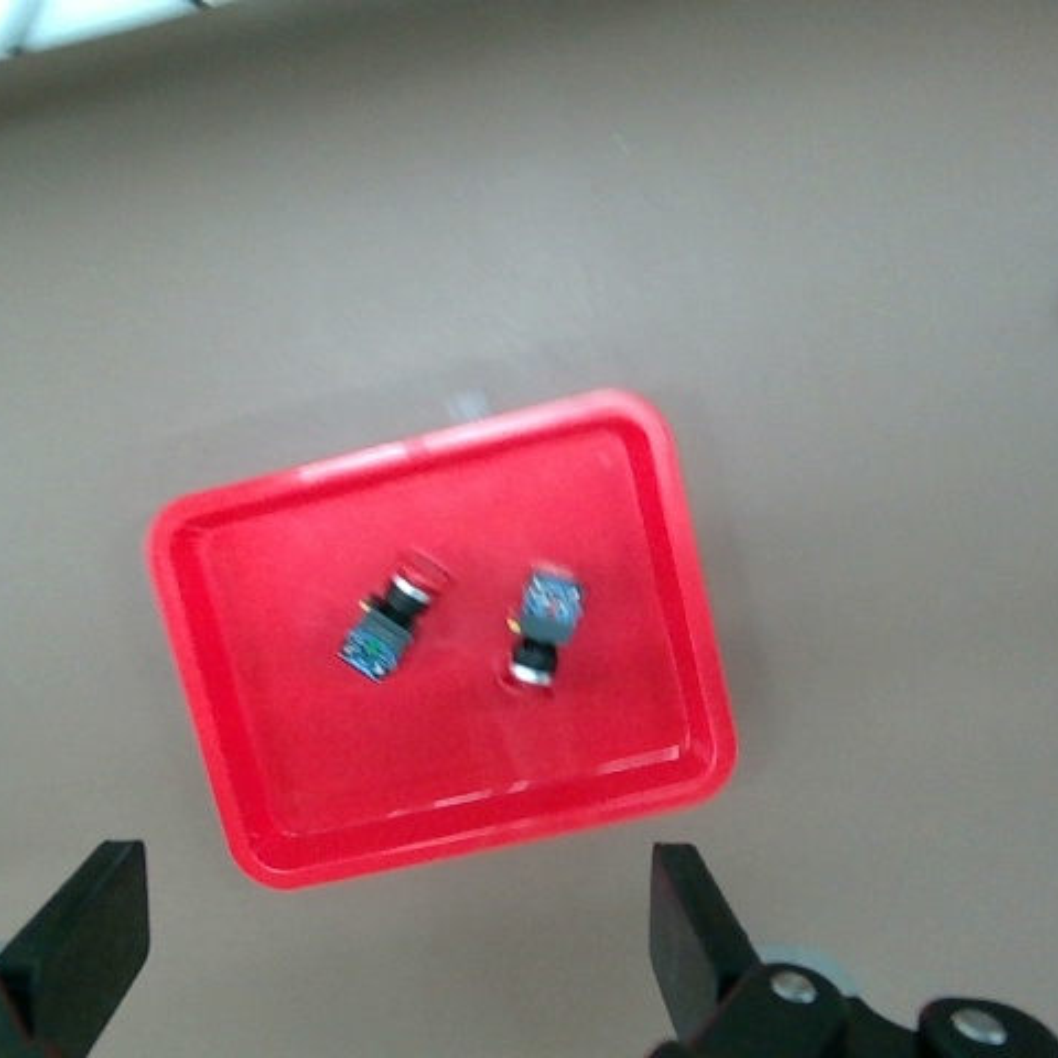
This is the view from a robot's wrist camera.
* **the red tray_width:** 0.331m
* **the red tray distance from lens:** 0.571m
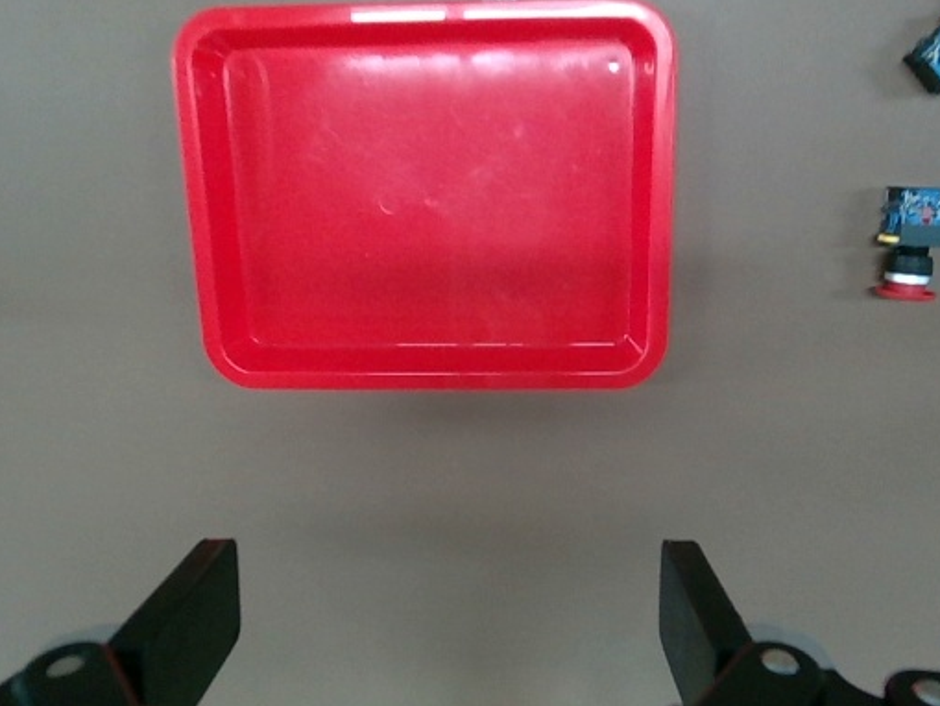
* **the red tray distance from lens:** 0.509m
